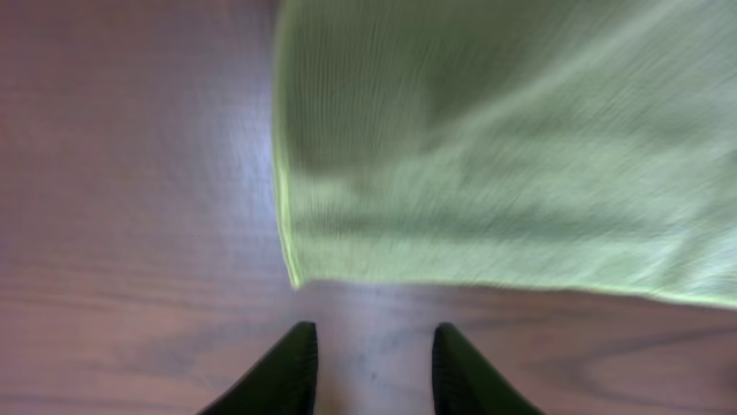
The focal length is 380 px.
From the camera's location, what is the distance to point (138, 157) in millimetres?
123

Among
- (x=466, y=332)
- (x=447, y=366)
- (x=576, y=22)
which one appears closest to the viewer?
(x=447, y=366)

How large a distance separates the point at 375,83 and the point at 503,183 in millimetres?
57

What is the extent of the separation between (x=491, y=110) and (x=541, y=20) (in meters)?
0.027

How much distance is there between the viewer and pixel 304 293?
157 millimetres

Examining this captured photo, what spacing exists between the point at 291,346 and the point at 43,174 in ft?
0.371

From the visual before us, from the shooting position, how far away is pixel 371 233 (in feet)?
0.462

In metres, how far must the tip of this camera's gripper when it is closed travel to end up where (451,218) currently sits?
0.061

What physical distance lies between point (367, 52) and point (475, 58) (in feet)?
0.102

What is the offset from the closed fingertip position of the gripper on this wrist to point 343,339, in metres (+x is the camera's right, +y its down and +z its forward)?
(-0.012, 0.027, 0.078)

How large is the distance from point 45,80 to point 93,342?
0.400 ft

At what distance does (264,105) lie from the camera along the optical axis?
11.4 cm

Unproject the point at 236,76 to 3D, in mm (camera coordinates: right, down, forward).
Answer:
(-39, -39, 110)

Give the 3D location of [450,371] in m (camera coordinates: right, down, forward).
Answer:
(0.015, 0.031, 0.072)

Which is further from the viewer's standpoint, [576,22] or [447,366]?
[576,22]

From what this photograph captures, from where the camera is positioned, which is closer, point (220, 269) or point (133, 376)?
point (220, 269)

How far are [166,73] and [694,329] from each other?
0.243m

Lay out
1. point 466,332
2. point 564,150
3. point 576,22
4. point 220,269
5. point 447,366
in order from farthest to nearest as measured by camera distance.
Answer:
point 466,332 → point 220,269 → point 564,150 → point 576,22 → point 447,366

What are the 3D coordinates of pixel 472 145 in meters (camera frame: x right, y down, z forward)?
(0.034, -0.021, 0.123)

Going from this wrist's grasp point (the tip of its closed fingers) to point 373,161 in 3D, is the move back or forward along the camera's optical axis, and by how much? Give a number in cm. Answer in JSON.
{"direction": "forward", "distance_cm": 3.0}

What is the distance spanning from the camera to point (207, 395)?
0.195m

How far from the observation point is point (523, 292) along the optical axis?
159 mm

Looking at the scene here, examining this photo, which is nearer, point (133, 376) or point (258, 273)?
point (258, 273)

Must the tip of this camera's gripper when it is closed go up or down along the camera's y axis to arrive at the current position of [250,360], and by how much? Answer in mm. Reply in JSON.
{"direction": "down", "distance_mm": 40}

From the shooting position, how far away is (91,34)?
103mm

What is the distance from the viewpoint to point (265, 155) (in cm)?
12.3

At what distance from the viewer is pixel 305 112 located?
116 mm
